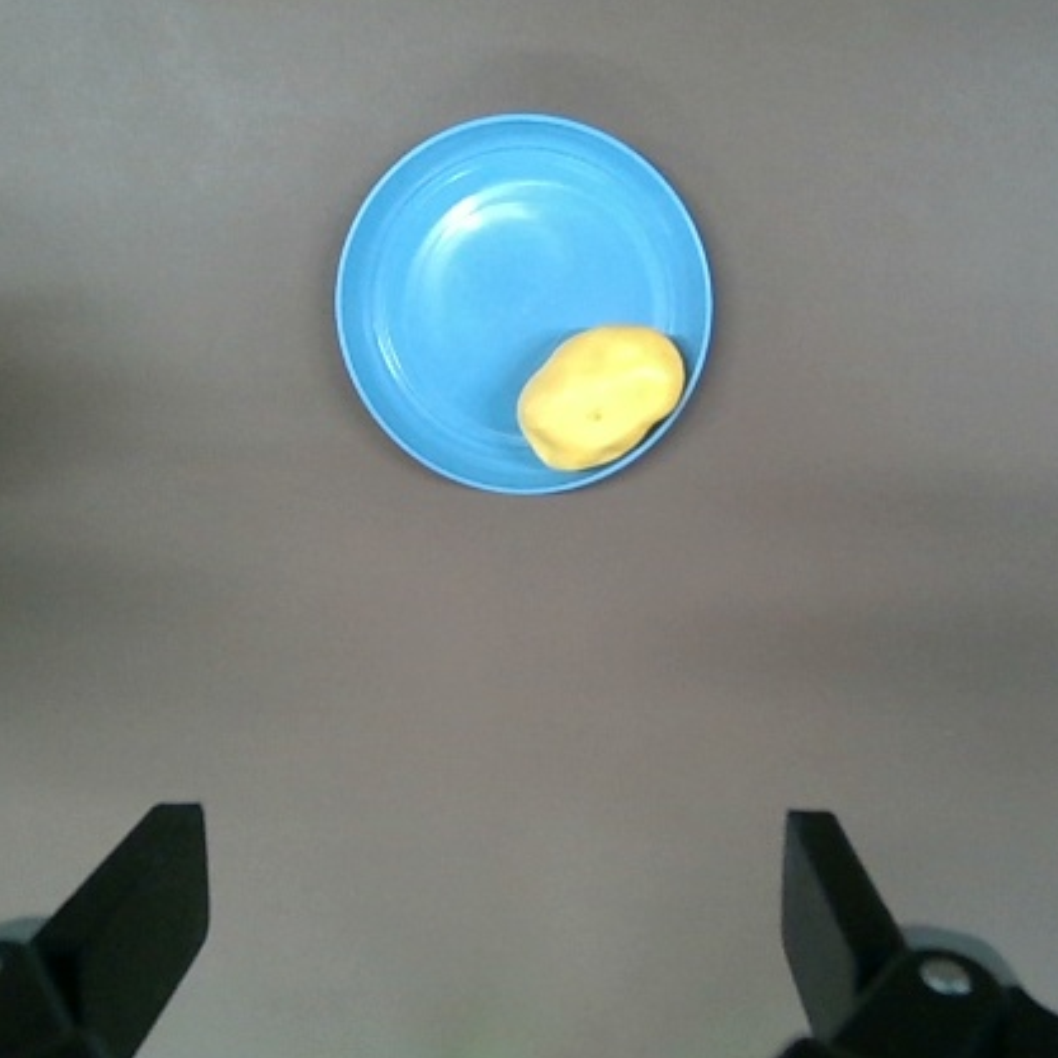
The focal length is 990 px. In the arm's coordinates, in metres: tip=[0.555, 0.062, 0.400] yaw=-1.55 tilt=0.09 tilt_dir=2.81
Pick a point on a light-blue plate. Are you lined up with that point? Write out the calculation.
Light-blue plate: at (516, 234)
Where the gripper would land: (562, 451)
Gap right in the image ~ -0.025 m
Gap up in the image ~ 0.113 m
Image right, in the arm's axes = (cos(yaw), sin(yaw)) = (cos(-1.55), sin(-1.55)) = (0.021, -1.000)
Image up, in the arm's axes = (-sin(yaw), cos(yaw)) = (1.000, 0.021)
Move = gap right * image right + gap up * image up = -0.025 * (0.021, -1.000) + 0.113 * (1.000, 0.021) = (0.112, 0.027) m
New position = tip + move = (0.555, 0.062) + (0.112, 0.027) = (0.667, 0.089) m
Distance to move = sqrt(0.112**2 + 0.027**2) = 0.115 m
Lined up (within 0.02 m)? 0.115 >= 0.02, so no
